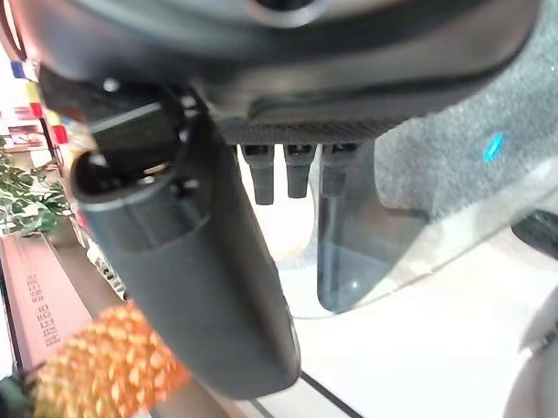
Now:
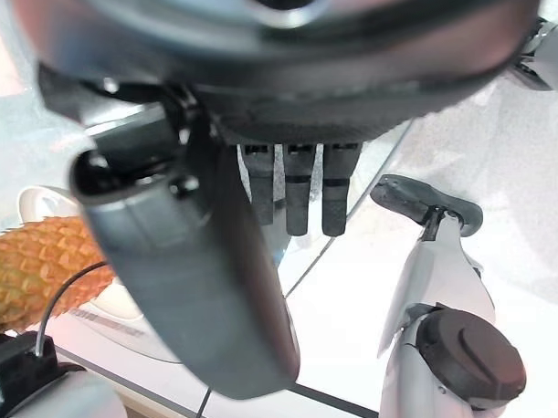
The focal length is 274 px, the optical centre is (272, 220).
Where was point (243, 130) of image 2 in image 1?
on the gripper
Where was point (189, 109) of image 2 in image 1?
on the gripper
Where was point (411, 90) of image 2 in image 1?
on the gripper
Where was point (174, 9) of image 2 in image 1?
on the gripper
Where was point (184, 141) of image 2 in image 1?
on the gripper
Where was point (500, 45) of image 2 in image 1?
on the gripper
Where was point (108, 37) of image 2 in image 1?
on the gripper
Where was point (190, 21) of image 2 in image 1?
on the gripper
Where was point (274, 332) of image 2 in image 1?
on the gripper
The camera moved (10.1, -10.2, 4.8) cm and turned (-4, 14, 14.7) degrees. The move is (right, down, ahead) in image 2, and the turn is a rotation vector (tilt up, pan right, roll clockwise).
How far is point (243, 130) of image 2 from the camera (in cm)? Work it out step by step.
Same point in image 1: it moves with the camera, so can't triangulate
Depth ≈ 7.0 cm
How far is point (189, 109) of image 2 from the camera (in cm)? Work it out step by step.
Same point in image 1: it moves with the camera, so can't triangulate
Depth ≈ 5.5 cm
